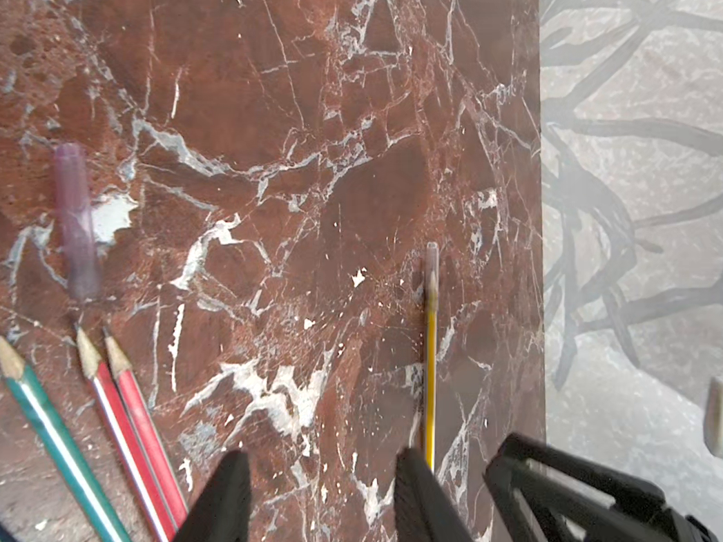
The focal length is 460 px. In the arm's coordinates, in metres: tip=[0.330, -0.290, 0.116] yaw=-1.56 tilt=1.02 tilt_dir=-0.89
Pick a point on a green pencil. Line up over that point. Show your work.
Green pencil: at (18, 375)
Spot straight below the gripper: (94, 389)
Offset right in the image ≈ -0.023 m
Offset up in the image ≈ 0.008 m
Image right, in the arm's axes = (cos(yaw), sin(yaw)) = (cos(-1.56), sin(-1.56)) = (0.011, -1.000)
Image up, in the arm's axes = (-sin(yaw), cos(yaw)) = (1.000, 0.011)
Move = offset right × image right + offset up × image up = -0.023 × (0.011, -1.000) + 0.008 × (1.000, 0.011) = (0.008, 0.023) m
Target = tip + move = (0.330, -0.290) + (0.008, 0.023) = (0.338, -0.267) m
Distance to move = √(0.008² + 0.023²) = 0.024 m
Lined up to begin with (within 0.02 m)? 0.024 ≥ 0.02, so no
